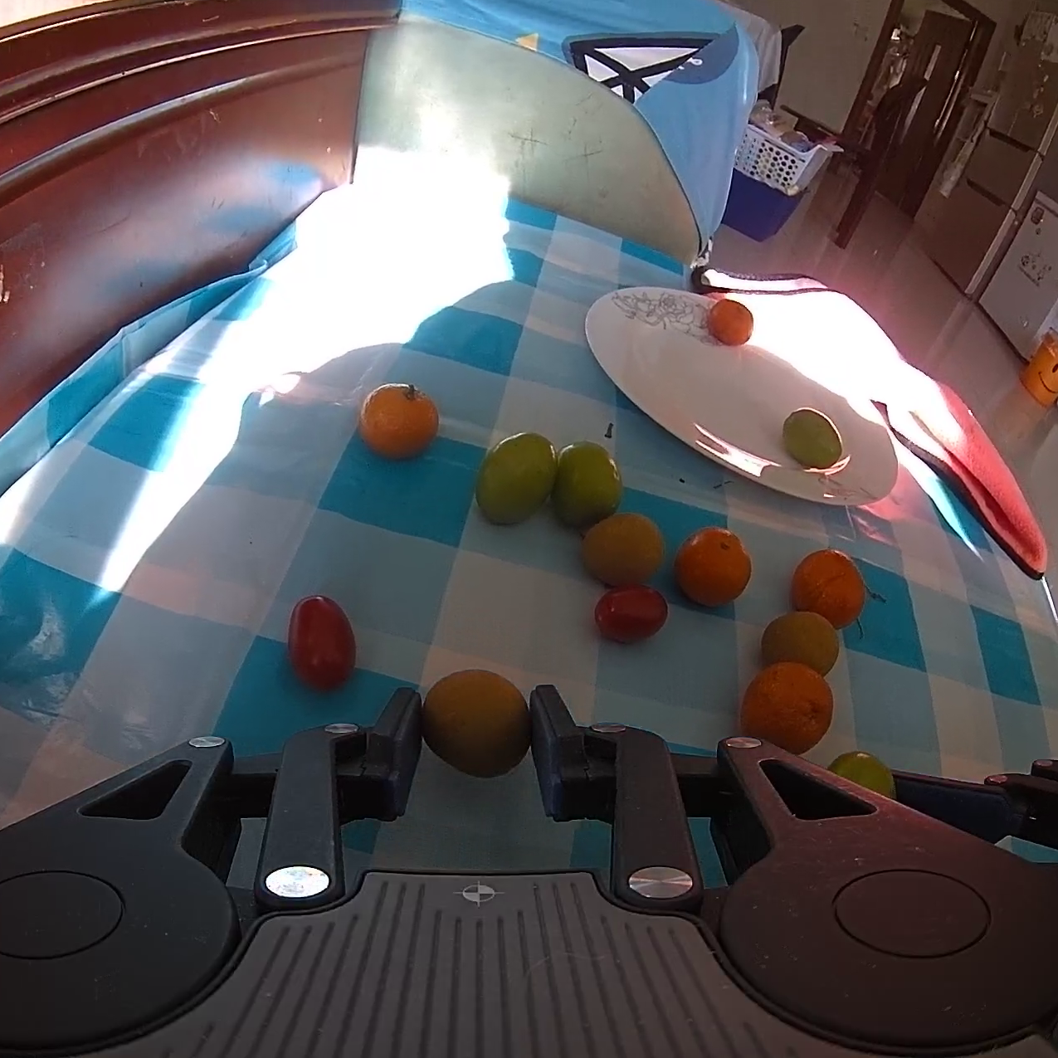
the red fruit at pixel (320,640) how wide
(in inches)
0.8 inches
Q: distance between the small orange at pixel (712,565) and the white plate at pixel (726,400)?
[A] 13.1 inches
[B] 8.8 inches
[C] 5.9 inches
C
